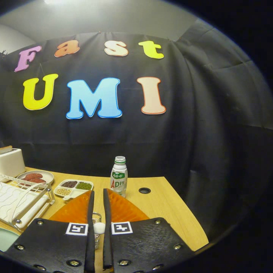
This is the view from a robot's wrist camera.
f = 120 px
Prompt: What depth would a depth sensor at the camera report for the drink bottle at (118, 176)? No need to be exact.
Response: 0.40 meters

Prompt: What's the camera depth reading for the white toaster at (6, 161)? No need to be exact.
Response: 0.33 meters

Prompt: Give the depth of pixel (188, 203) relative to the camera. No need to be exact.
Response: 0.69 meters

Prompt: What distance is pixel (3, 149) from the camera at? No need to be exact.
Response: 0.35 meters

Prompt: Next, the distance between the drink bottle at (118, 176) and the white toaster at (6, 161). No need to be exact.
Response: 0.55 meters

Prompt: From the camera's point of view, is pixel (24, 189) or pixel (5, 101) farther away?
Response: Pixel (5, 101)

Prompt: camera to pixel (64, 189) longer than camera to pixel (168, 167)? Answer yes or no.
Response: No

